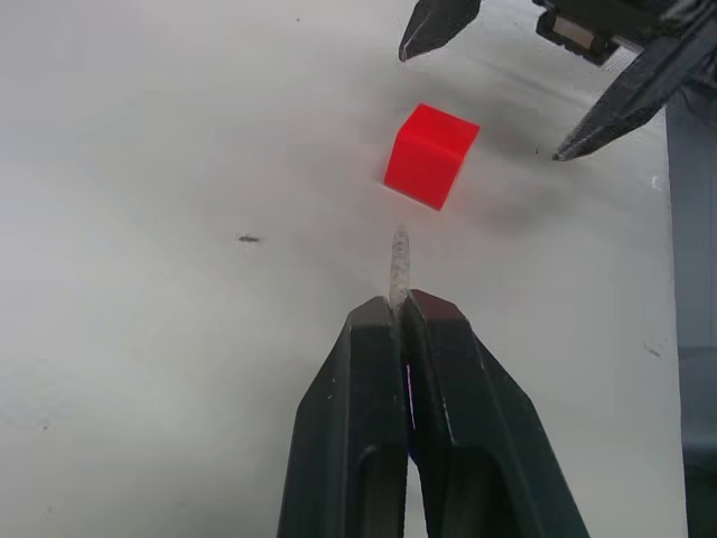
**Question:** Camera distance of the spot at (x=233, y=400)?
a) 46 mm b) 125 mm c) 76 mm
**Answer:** b

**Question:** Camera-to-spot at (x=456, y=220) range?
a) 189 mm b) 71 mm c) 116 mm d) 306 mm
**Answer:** a

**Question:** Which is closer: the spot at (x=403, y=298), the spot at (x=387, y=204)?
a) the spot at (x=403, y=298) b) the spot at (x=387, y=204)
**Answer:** a

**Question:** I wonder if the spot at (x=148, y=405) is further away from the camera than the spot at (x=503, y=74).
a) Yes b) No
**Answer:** b

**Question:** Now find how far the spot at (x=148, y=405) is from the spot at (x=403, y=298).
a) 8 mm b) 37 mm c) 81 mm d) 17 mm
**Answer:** c

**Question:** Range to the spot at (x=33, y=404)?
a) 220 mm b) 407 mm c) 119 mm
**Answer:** c

